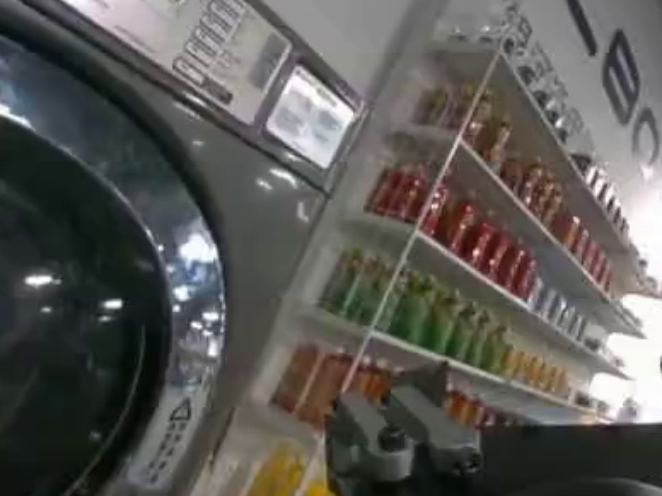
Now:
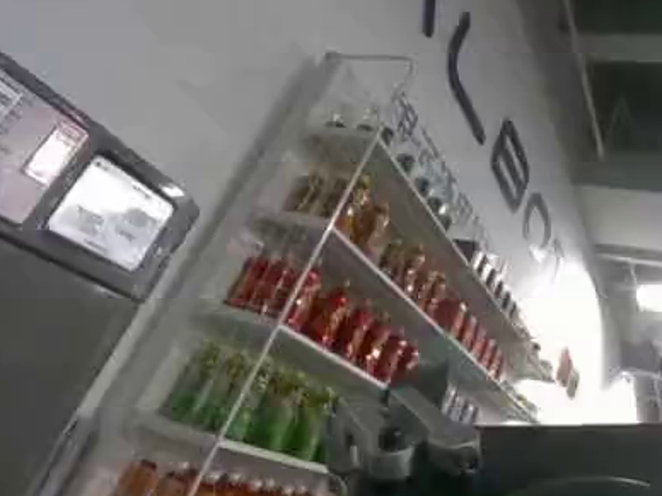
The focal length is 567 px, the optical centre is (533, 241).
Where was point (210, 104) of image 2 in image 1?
[346, 22]
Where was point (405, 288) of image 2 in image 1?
[524, 200]
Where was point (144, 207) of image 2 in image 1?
[331, 112]
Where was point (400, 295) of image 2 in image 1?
[519, 207]
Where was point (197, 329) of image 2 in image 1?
[343, 233]
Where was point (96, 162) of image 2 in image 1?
[297, 70]
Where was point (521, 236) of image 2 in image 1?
[630, 151]
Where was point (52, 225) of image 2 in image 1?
[269, 127]
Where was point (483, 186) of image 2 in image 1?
[594, 100]
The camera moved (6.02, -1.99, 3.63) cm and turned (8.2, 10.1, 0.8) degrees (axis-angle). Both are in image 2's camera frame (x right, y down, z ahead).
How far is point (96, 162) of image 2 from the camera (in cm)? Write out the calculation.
Same point in image 1: (297, 70)
Lens distortion: too large to triangulate
Depth ≈ 54.2 cm
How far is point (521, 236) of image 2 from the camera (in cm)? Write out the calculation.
Same point in image 1: (630, 151)
Lens distortion: small
Corrected for the turn = (630, 151) rotated by (-8.2, -10.1, -0.8) degrees = (528, 233)
Parallax in x = 528 - 521 = 7 px, too small to triangulate
Depth ≈ 406.6 cm
